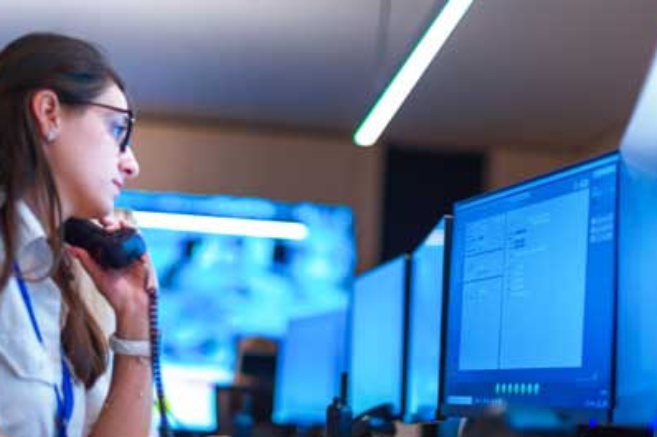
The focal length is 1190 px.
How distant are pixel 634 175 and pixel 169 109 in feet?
20.9

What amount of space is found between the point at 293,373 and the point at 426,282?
2.42m

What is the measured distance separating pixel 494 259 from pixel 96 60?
26.7 inches

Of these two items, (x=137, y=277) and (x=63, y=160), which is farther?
(x=137, y=277)

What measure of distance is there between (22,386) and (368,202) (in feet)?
20.7

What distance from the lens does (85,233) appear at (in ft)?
6.68

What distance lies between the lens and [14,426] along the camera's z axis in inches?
58.1

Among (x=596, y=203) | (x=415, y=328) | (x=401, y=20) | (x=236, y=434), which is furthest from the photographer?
(x=401, y=20)

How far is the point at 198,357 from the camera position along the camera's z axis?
745cm

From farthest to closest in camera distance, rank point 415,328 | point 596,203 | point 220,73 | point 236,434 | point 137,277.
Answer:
point 220,73
point 236,434
point 415,328
point 137,277
point 596,203

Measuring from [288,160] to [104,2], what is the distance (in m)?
2.28

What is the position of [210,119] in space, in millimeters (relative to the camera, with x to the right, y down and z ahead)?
(-760, -638, 7642)

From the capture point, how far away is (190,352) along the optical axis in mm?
7449

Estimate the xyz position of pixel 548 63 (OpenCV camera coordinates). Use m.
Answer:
(1.16, -0.81, 6.24)

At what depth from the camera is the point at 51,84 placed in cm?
166

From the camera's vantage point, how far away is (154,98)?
724 centimetres

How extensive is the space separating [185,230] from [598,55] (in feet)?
9.46

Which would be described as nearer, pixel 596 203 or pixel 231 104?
pixel 596 203

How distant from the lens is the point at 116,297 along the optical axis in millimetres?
2013

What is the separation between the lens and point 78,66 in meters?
1.70

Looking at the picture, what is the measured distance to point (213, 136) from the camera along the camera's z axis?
7.64 metres

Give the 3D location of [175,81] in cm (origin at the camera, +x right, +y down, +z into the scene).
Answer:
(-89, -79, 688)

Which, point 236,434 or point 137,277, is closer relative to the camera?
point 137,277
